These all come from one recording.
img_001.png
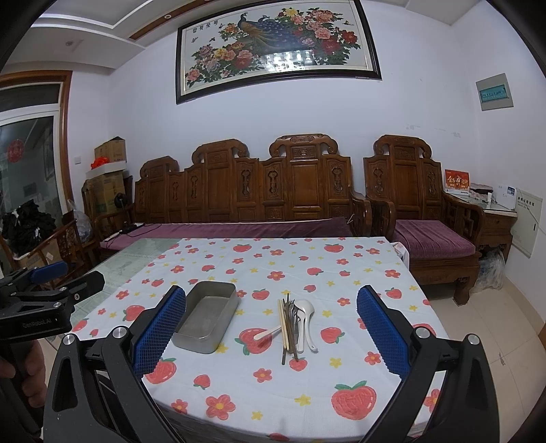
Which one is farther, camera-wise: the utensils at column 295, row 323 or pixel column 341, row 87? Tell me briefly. Pixel column 341, row 87 is the farther one.
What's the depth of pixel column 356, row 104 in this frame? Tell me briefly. 1.31 m.
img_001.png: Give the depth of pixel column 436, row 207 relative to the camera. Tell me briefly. Estimated at 1.27 m.
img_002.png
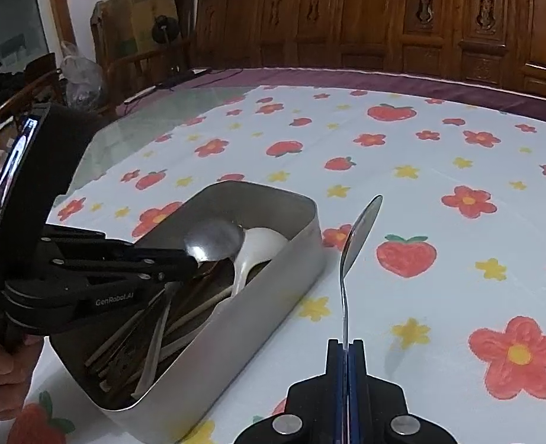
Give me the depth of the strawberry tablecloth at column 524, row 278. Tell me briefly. Somewhere near 0.23 m.
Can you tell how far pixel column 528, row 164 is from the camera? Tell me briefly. Roughly 0.37 m.
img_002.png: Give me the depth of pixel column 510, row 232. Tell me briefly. 0.28 m.
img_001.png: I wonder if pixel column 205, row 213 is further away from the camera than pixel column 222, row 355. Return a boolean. True
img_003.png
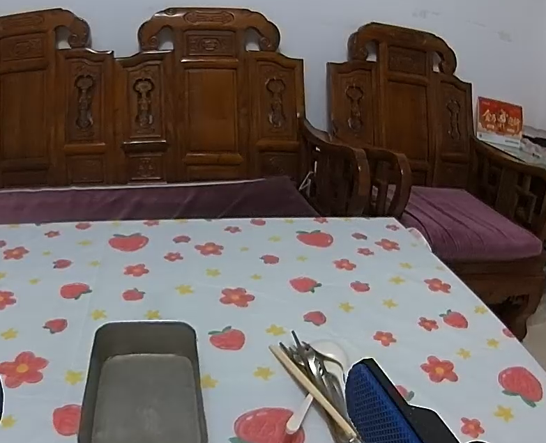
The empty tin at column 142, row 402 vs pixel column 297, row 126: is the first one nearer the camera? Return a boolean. True
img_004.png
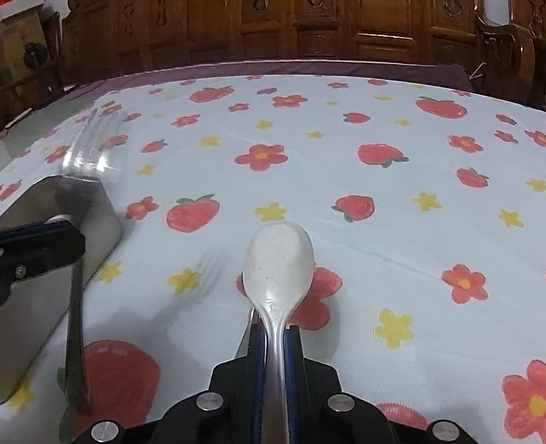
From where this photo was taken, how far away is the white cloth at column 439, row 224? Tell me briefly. Depth: 0.25 m.
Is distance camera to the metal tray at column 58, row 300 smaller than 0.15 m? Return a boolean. False
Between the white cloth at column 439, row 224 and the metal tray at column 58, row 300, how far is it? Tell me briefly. It comes to 0.31 m.
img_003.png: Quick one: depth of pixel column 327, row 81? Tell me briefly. I'd estimate 1.63 m.
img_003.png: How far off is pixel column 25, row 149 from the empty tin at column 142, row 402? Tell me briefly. Just about 1.30 m.
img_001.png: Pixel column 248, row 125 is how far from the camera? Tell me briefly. Approximately 1.55 m.
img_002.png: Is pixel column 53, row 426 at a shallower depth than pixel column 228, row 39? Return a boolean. True
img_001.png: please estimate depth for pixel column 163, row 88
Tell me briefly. I'd say 1.55 m.
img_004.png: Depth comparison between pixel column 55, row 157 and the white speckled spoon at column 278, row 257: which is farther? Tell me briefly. Pixel column 55, row 157 sits farther back.
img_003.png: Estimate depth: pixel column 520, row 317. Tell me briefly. Approximately 1.36 m.
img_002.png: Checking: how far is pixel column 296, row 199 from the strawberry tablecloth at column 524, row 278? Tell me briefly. 0.19 m
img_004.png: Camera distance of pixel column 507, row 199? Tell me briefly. Approximately 0.26 m.
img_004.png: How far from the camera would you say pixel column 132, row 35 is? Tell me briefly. The depth is 1.37 m.
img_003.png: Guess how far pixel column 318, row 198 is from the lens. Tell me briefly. Its depth is about 1.39 m.
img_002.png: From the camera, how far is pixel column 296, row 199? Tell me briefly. Around 0.29 m.
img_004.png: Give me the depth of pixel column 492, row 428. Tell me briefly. I'd say 0.13 m.
